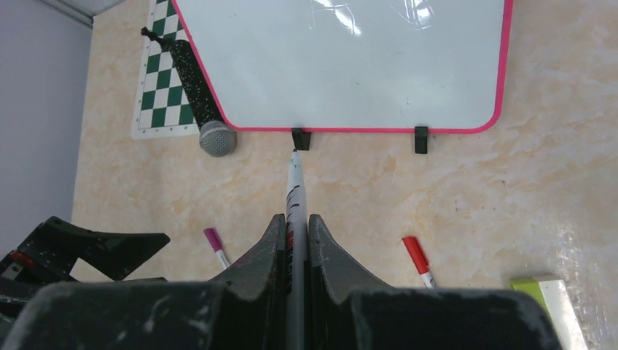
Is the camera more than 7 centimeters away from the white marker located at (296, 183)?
yes

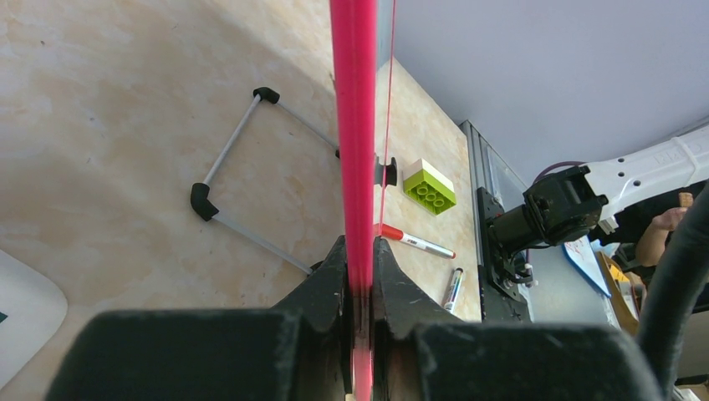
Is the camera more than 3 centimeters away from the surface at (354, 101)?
yes

